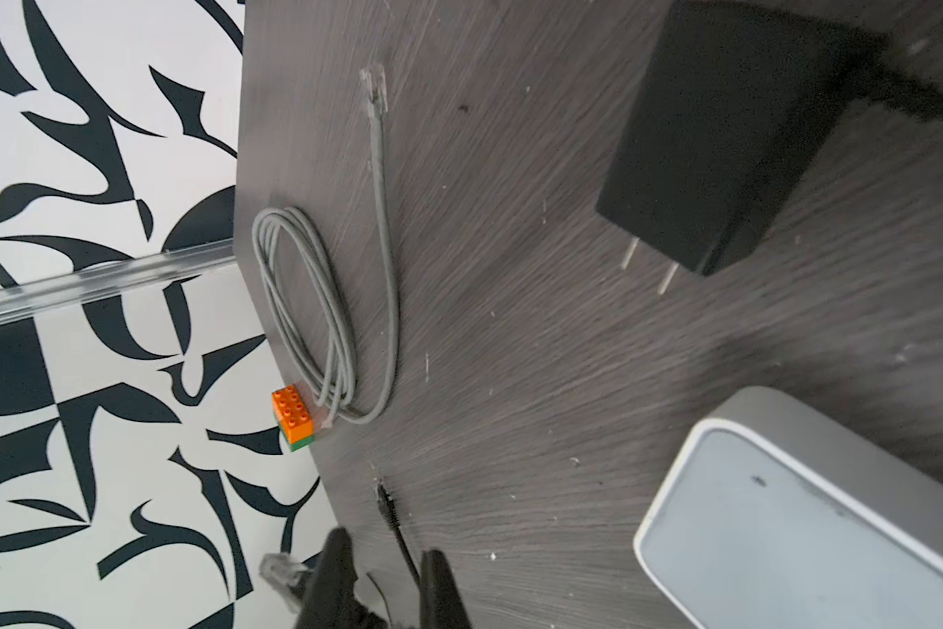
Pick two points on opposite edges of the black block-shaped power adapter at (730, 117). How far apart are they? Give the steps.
Actual size ≈ 4.0 cm
Edges: (648, 66), (806, 166)
Size in the image = √((806 - 648)² + (166 - 66)²) = 187 px
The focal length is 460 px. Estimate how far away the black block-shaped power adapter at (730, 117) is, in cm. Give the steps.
Distance from the camera = focal length · actual size / size in the image = 460 · 4.0 / 187 = 9.8 cm
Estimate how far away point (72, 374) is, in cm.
66.2
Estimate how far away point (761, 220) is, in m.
0.109
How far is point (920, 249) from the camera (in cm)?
9.6
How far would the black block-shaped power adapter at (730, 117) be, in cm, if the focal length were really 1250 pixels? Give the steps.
Distance from the camera = focal length · actual size / size in the image = 1250 · 4.0 / 187 = 26.7 cm
